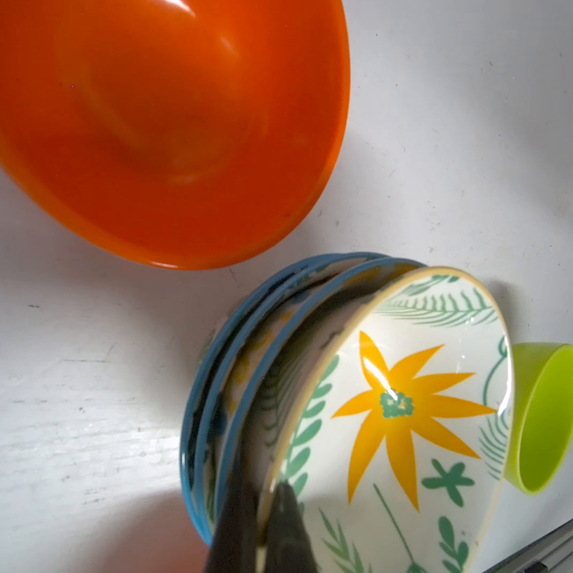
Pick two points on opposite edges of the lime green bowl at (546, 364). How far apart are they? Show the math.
Actual span ~ 12.0 cm
Edges: (539, 492), (548, 343)
Apparent span = sqrt((548 - 539)**2 + (492 - 343)**2) = 149 px
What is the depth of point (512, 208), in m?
0.311
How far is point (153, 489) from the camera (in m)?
0.168
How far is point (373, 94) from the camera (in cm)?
20.6
